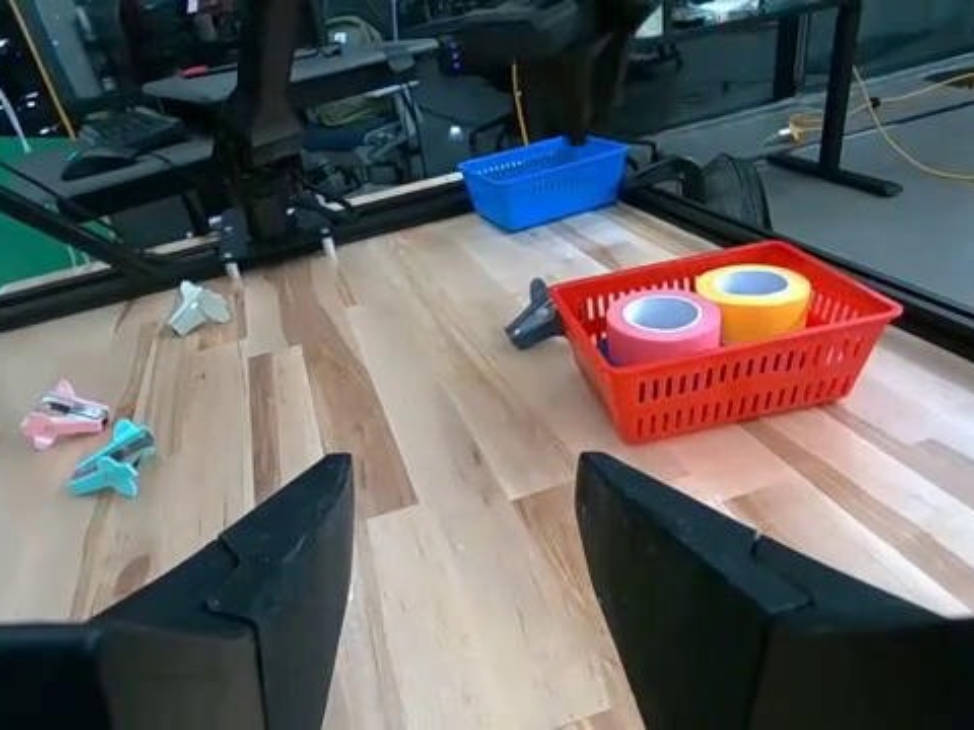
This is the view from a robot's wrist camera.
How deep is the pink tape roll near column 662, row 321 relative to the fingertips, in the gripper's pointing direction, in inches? 10.3 inches
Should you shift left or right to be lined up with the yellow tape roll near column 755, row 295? right
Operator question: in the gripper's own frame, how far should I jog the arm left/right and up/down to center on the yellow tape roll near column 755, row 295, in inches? right by 7.1 inches, down by 1.4 inches
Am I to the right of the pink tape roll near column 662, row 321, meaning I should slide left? no
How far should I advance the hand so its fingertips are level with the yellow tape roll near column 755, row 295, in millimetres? 258 millimetres
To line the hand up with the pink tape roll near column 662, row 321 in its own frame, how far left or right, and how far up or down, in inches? right by 5.2 inches, down by 2.0 inches
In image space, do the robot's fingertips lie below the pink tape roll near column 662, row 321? yes
